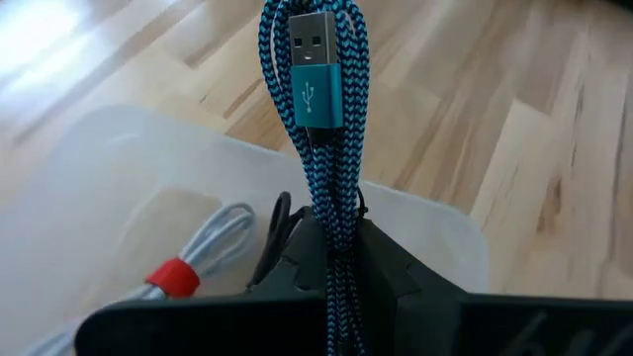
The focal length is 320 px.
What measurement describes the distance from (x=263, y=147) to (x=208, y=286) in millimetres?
95

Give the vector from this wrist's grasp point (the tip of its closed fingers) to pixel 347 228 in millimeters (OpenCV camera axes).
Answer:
(-2, -5, -16)

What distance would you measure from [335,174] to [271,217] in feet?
0.36

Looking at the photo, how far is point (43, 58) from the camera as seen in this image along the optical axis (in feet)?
0.75

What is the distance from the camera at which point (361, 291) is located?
0.08 m

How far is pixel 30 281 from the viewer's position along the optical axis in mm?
167

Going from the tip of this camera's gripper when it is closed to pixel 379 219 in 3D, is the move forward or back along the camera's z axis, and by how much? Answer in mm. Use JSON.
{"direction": "forward", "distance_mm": 97}

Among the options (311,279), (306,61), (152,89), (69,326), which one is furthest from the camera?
(152,89)

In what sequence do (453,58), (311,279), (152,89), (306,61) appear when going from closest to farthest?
(311,279) → (306,61) → (152,89) → (453,58)

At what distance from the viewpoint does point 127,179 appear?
19.8cm

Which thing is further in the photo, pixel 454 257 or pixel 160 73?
pixel 160 73

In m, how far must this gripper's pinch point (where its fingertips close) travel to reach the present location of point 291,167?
0.11

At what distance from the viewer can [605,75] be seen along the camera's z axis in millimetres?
293

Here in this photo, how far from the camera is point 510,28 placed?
0.31 m

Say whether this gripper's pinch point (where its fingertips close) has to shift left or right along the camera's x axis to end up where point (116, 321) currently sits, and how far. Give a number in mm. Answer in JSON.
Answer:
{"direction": "left", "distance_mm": 32}

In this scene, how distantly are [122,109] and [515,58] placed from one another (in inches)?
12.96

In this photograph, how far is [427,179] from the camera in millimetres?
224

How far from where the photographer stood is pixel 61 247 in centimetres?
17.6

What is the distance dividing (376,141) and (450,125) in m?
0.06

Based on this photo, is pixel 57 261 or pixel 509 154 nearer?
pixel 57 261

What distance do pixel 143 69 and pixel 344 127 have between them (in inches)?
8.26

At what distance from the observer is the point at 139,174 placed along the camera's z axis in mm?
201

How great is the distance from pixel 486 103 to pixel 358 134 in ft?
0.71

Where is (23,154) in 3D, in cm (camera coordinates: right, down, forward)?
(-18.4, -1.6, 19.7)

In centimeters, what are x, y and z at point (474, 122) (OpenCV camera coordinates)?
(12.2, -4.6, 25.1)

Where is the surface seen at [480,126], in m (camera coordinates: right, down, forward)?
(0.127, -0.043, 0.250)
